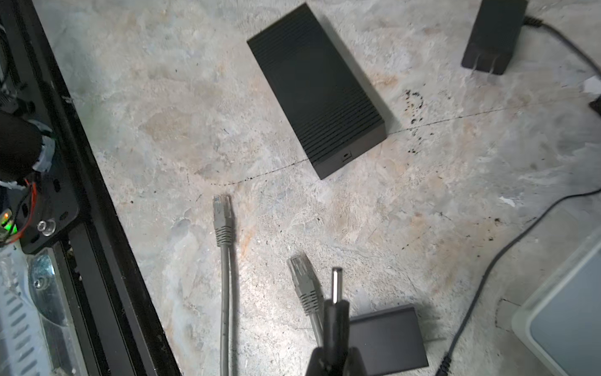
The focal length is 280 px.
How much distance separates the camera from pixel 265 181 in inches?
10.34

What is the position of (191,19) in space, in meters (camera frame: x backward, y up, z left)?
(-0.347, 0.179, 0.121)

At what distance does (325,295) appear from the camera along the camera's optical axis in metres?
0.219

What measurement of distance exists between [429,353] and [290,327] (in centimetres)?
10.4

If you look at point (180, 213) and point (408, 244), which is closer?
point (408, 244)

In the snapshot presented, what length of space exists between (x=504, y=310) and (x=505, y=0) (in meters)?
0.224

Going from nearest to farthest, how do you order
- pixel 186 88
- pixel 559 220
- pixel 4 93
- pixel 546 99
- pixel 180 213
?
pixel 559 220
pixel 546 99
pixel 180 213
pixel 186 88
pixel 4 93

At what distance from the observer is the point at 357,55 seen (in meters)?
0.270

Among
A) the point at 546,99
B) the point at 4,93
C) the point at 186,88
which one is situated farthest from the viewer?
the point at 4,93

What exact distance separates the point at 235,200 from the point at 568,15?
0.324 metres

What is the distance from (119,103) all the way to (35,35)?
7.41 inches

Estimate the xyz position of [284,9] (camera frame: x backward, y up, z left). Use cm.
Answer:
(-31.2, 17.6, 1.5)

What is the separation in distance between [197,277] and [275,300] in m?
0.075

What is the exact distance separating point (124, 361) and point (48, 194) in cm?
17.8

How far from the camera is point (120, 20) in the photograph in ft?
1.251

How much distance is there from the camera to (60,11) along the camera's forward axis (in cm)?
42.0

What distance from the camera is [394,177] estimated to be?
0.746 feet

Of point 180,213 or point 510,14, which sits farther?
point 180,213

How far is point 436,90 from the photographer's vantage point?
0.776 ft

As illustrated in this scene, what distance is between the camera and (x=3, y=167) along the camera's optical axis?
0.302 m

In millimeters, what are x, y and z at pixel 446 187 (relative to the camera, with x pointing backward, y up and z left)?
(-212, 0, -116)

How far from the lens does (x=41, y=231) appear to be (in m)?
0.301

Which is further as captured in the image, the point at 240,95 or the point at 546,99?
the point at 240,95
